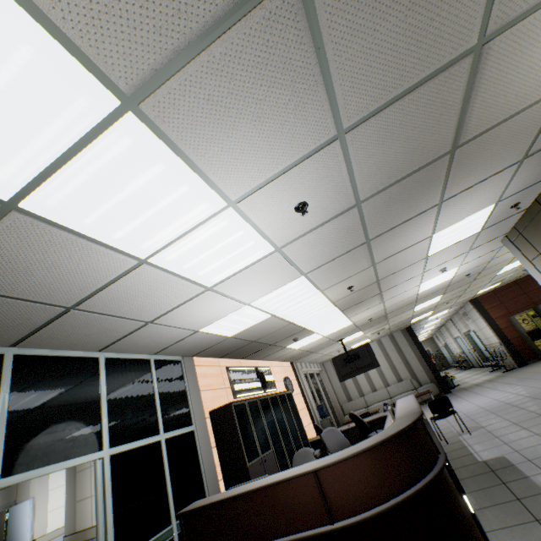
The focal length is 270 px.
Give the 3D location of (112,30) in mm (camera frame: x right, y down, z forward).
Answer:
(-676, -1022, 1153)

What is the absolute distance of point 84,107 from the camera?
1351mm

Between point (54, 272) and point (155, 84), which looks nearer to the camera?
point (155, 84)

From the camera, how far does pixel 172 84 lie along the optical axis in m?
1.39

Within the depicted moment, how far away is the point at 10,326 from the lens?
265cm

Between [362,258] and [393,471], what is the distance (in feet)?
8.77

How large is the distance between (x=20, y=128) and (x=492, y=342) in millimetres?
17555

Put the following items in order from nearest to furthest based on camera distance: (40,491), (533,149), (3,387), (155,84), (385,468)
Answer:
(155,84)
(385,468)
(3,387)
(533,149)
(40,491)

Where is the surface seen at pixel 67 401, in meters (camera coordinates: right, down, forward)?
(-2.44, 1.58, 3.24)

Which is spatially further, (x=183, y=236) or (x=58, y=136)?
(x=183, y=236)

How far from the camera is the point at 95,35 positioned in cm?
115

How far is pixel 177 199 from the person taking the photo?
203cm

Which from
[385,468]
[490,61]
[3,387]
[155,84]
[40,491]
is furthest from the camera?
[40,491]

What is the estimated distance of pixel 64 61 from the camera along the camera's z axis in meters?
1.18

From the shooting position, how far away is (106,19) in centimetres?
112

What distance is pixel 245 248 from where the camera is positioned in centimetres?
289

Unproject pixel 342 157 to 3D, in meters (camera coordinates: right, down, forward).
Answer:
(0.60, -0.93, 2.24)

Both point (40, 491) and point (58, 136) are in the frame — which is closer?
point (58, 136)

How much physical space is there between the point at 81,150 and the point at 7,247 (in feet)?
3.25

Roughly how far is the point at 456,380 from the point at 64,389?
1869 centimetres

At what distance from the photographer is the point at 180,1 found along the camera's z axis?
115cm

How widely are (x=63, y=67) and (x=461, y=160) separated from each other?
3.36 metres

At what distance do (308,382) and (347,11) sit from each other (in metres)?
12.4
